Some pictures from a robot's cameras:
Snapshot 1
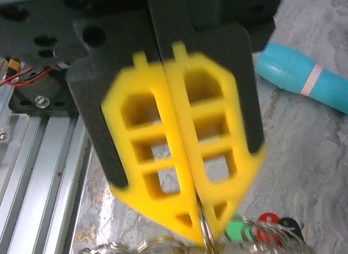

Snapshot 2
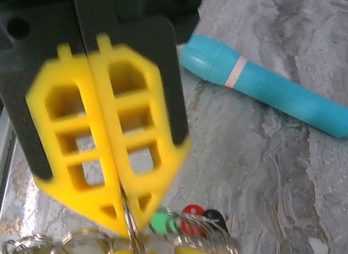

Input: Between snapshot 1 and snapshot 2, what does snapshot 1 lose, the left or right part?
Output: Right
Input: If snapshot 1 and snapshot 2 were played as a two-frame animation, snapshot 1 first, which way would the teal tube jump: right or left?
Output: Left
